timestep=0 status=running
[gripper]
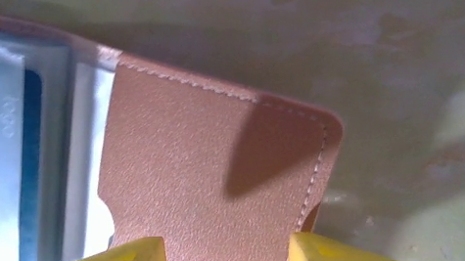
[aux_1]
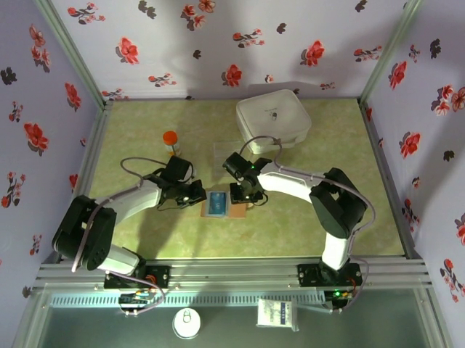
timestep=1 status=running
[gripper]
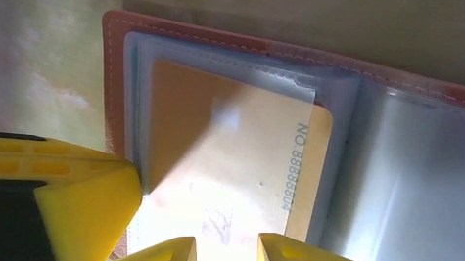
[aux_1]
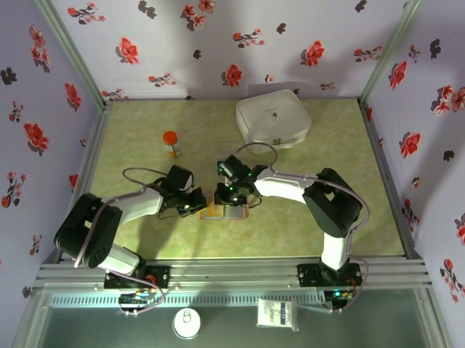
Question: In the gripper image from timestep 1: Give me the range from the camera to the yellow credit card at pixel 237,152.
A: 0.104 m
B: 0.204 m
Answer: A

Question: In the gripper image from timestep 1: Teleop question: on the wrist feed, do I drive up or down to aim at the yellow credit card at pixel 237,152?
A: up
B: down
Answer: A

